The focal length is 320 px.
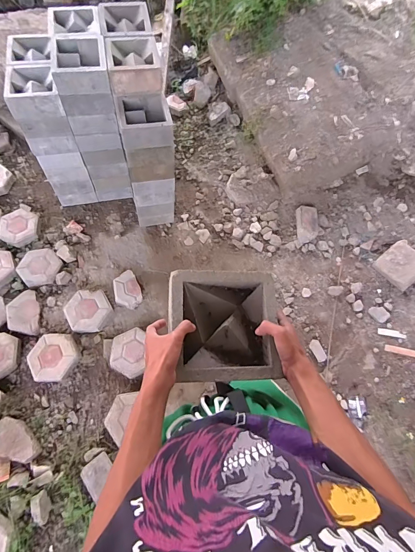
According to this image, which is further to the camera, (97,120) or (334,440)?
(97,120)

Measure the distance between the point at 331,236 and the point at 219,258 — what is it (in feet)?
2.111

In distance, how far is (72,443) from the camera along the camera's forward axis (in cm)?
127.3

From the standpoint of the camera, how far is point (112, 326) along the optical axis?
4.941ft

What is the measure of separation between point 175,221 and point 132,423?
143.2 cm

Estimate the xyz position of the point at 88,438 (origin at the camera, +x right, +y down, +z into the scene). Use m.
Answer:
(-0.477, 0.646, 1.293)

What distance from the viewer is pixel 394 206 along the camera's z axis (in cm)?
177.0

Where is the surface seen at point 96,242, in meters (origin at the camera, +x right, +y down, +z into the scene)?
(-0.596, -0.181, 1.688)

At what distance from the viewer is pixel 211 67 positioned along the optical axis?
6.483 ft

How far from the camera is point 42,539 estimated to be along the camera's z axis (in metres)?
1.107

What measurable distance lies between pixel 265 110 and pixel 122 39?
2.758ft

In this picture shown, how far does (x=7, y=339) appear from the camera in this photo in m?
1.406

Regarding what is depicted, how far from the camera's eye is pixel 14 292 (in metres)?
1.531

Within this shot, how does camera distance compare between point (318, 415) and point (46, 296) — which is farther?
point (46, 296)

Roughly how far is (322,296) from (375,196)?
2.225 ft

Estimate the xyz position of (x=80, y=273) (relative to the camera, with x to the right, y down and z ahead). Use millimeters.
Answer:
(-644, -18, 1601)

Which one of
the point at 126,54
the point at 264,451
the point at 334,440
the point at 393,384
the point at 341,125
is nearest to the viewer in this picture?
the point at 264,451

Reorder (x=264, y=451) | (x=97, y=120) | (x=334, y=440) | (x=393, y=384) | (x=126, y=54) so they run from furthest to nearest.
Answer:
1. (x=393, y=384)
2. (x=97, y=120)
3. (x=126, y=54)
4. (x=334, y=440)
5. (x=264, y=451)

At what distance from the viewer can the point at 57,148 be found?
137.7 centimetres

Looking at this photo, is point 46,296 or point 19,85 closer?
point 19,85

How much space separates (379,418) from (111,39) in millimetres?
1905

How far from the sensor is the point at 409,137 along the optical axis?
1.725 meters

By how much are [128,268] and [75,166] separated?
563 mm
